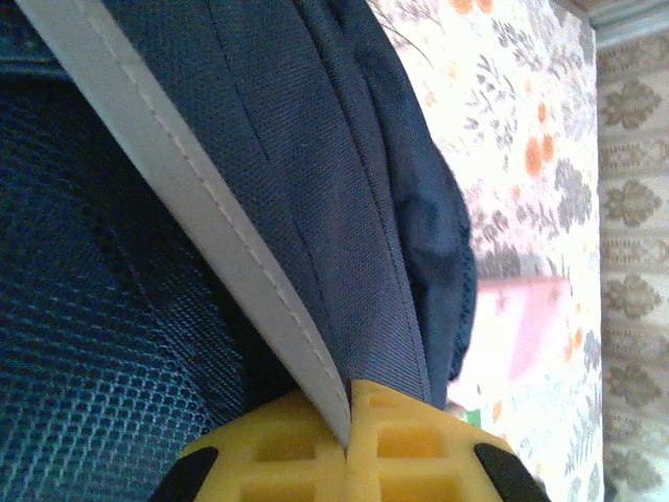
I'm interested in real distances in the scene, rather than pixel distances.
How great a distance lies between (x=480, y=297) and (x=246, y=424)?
0.821 ft

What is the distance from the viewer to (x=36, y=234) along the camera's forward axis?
77 mm

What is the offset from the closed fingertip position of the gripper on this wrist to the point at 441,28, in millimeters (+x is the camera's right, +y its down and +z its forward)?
(76, -202, 211)

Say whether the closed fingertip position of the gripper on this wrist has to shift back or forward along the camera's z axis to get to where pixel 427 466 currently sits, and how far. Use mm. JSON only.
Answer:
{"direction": "back", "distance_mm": 35}

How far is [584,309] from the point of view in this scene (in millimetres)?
533

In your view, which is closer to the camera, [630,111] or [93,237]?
[93,237]

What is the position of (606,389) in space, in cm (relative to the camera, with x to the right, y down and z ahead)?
(43.6, 22.4, 65.4)

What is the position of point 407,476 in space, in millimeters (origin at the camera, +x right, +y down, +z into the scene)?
(10, 32, 58)

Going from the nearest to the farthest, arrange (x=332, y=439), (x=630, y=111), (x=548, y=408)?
(x=332, y=439), (x=548, y=408), (x=630, y=111)

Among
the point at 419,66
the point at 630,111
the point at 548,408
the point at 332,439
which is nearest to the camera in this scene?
the point at 332,439

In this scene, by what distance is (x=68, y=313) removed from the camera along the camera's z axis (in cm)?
8.1

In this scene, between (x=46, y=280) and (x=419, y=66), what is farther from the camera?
(x=419, y=66)

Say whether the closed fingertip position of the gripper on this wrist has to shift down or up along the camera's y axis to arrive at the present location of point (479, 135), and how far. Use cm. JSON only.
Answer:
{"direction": "up", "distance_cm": 13.3}

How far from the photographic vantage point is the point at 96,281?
8.3 centimetres

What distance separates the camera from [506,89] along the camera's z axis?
0.375m

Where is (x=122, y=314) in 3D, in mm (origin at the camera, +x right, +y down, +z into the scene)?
(-45, 13, 84)

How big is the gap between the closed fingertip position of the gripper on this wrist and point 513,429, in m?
0.380

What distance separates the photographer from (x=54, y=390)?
3.10 inches

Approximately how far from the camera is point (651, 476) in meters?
0.622

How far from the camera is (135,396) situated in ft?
0.276

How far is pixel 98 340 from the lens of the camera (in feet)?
0.271

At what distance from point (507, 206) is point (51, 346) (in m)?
0.375

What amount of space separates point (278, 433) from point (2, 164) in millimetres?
69

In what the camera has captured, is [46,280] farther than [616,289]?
No

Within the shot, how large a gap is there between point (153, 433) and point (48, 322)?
1.21 inches

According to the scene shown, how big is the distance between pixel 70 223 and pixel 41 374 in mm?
30

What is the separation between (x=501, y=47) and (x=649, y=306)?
1.547ft
